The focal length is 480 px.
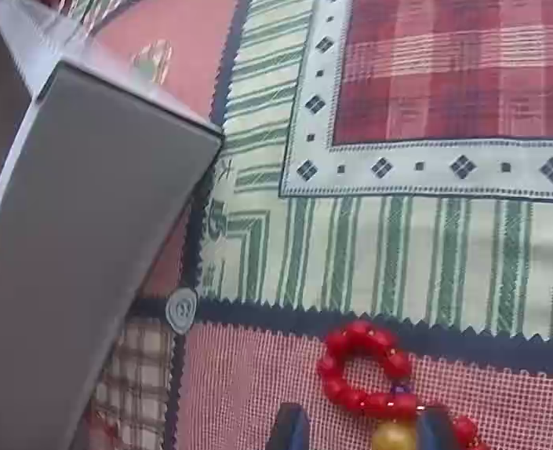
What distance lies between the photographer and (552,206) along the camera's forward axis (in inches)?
5.57

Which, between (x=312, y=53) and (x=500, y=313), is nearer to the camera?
(x=500, y=313)

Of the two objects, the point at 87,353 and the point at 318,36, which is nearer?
the point at 318,36

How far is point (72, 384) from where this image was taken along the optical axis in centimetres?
27.0

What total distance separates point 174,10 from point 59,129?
0.573ft

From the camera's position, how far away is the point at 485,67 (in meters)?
0.167

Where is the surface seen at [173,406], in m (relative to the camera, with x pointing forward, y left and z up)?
(0.232, 0.055, -0.090)

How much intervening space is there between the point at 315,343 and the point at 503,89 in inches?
4.85

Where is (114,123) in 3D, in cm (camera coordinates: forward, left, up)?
(20.5, 7.3, 4.6)

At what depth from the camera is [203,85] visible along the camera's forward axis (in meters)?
0.274

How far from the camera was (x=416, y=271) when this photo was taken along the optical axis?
0.549 ft

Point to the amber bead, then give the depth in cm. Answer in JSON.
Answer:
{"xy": [395, 445], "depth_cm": 14.7}

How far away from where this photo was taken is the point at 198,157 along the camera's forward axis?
9.63 inches

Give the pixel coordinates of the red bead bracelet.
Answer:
(366, 378)

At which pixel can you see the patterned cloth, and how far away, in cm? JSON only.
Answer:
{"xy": [523, 217], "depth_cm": 14.7}

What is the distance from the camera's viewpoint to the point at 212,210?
9.52 inches

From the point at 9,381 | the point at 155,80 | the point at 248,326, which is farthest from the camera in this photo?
the point at 155,80

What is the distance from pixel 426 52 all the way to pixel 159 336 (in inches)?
7.47

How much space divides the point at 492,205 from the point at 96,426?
264mm

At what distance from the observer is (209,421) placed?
21.4cm
